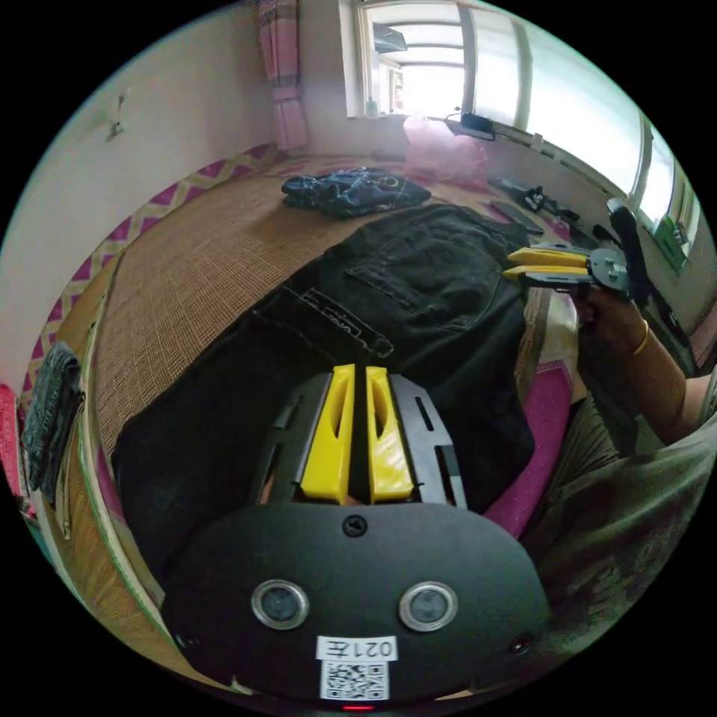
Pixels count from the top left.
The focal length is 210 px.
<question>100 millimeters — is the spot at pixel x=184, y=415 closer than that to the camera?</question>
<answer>No.</answer>
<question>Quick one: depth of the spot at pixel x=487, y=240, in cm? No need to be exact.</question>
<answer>30 centimeters.</answer>
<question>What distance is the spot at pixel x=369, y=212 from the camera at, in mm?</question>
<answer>368 millimeters.</answer>
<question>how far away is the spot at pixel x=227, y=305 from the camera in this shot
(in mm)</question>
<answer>260 millimeters.</answer>
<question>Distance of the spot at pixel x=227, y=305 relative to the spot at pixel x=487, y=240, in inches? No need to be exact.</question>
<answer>17 inches.</answer>
